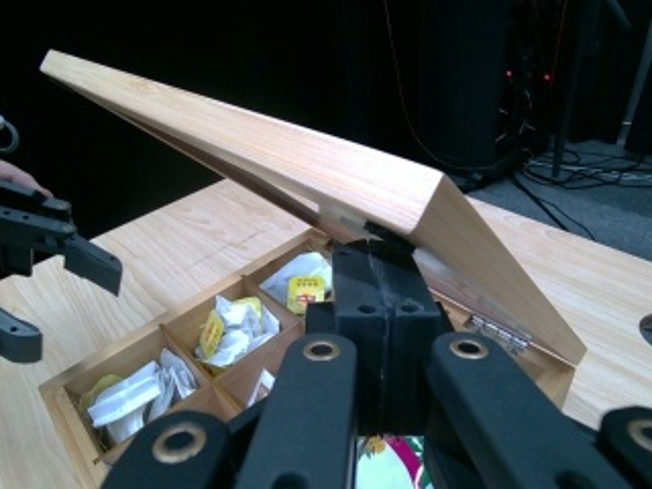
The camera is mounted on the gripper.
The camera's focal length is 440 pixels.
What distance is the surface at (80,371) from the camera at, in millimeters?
283 millimeters.

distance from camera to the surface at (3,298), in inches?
18.8 inches.

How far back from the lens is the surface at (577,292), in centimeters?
39.6 centimeters.

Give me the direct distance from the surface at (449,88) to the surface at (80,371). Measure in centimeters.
165.0 centimeters.

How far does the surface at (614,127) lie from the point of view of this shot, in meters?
2.035 meters.

